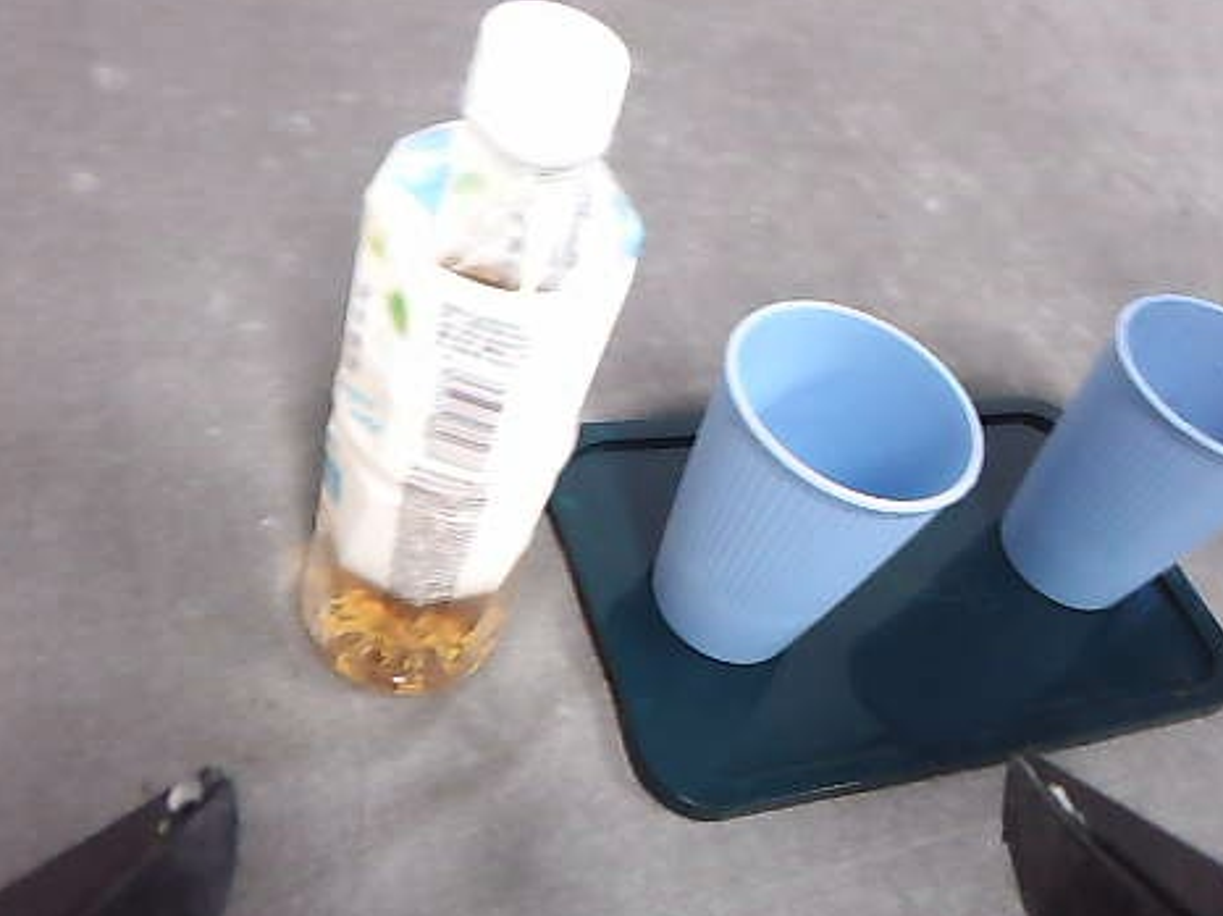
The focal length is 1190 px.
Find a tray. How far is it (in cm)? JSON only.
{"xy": [946, 667], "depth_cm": 44.1}
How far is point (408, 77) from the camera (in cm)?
56.8
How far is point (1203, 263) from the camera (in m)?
0.687
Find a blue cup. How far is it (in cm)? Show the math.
Pixel: (841, 431)
Opposite edges: (654, 579), (923, 348)
Apparent size = sqrt((923 - 654)^2 + (579 - 348)^2) = 355 px
True size ≈ 11.7 cm
Depth = focal length * true size / apparent size = 1190 * 11.7 / 355 = 39.2 cm
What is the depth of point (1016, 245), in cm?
64.3
